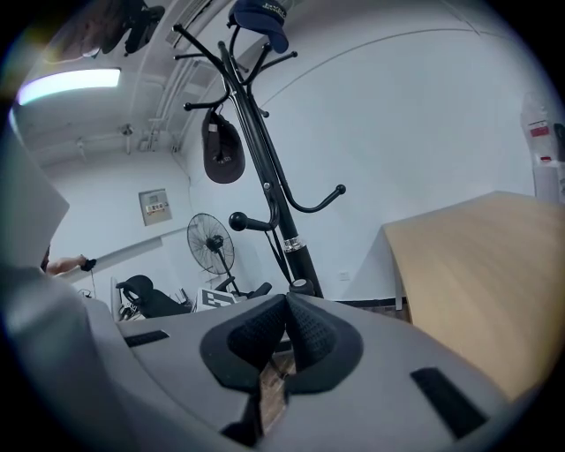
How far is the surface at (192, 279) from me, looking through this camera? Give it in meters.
Looks like 2.039 m.

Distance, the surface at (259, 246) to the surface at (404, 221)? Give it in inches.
59.0 in or so.

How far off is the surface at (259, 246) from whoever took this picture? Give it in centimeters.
165.7 cm, roughly.

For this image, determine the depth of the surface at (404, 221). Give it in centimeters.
Roughly 76.9 cm from the viewpoint.

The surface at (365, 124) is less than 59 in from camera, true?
yes

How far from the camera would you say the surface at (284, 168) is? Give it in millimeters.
Close to 1185 mm.

